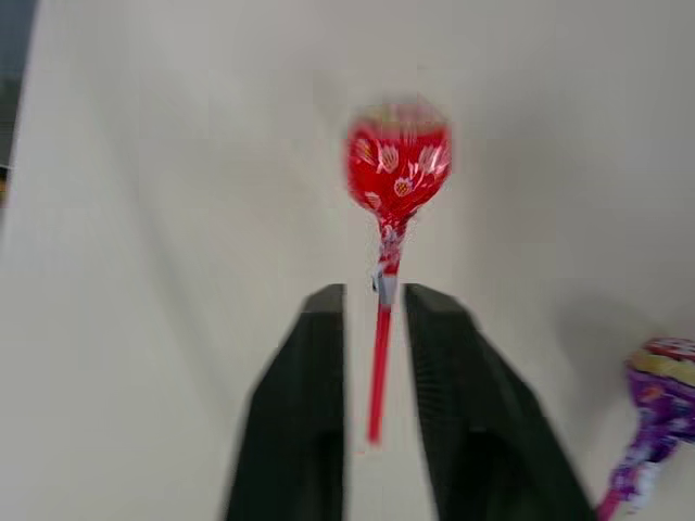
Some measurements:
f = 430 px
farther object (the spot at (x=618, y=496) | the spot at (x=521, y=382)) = spot at (x=618, y=496)
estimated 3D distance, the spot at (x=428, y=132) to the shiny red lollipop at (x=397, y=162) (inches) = 0.4
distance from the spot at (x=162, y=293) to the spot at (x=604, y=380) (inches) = 6.5
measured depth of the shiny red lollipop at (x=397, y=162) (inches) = 4.2
